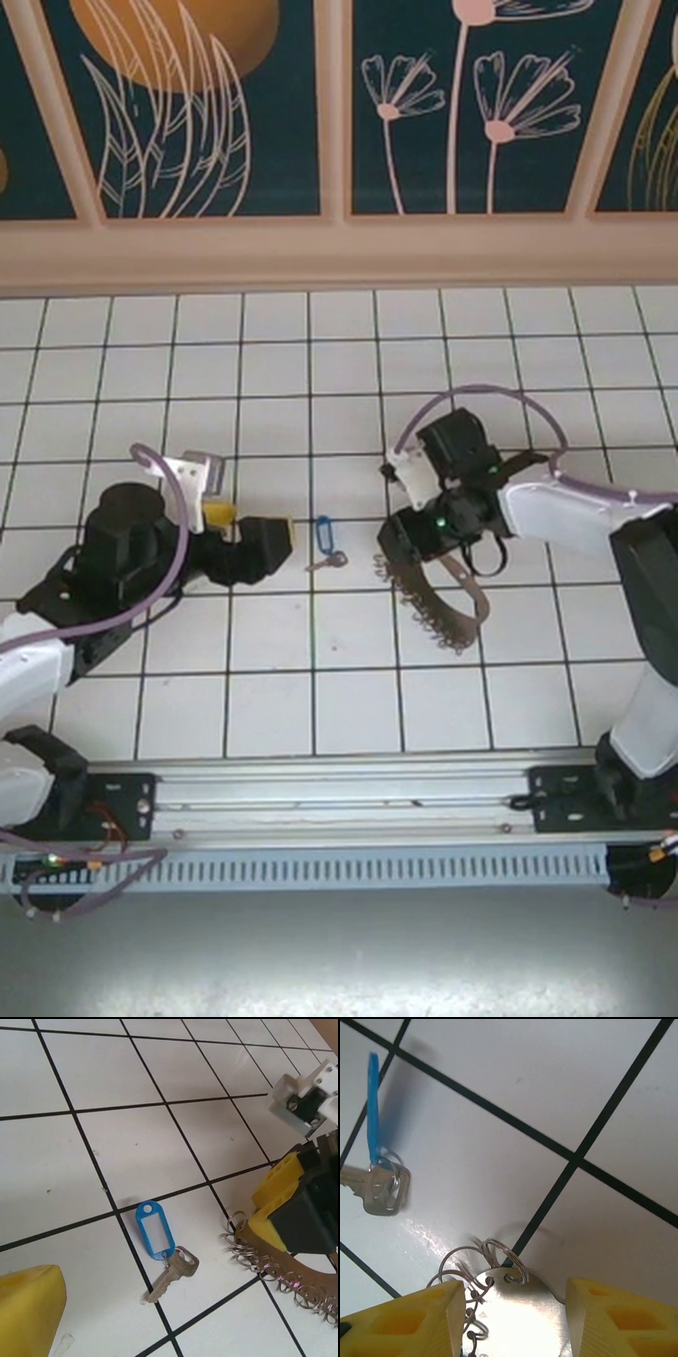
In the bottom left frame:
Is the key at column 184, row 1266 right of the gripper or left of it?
To bring the tool in line with the key at column 184, row 1266, nudge it left.
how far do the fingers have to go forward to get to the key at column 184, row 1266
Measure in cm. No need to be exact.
Along the tool axis, the key at column 184, row 1266 sits beyond the tool tip by 12 centimetres.
